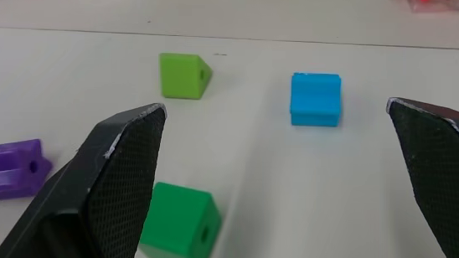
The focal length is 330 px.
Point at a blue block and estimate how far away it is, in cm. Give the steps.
Location: (317, 99)
Endpoints: (315, 126), (317, 73)
Size in the image = √((317 - 315)² + (126 - 73)²) = 53 px
Actual size ≈ 3.2 cm
Distance = focal length × actual size / size in the image = 330 × 3.2 / 53 = 19.9 cm
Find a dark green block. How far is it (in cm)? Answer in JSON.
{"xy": [180, 226], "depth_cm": 13.6}
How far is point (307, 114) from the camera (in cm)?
19.2
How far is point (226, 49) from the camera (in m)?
0.276
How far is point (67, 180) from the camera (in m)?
0.060
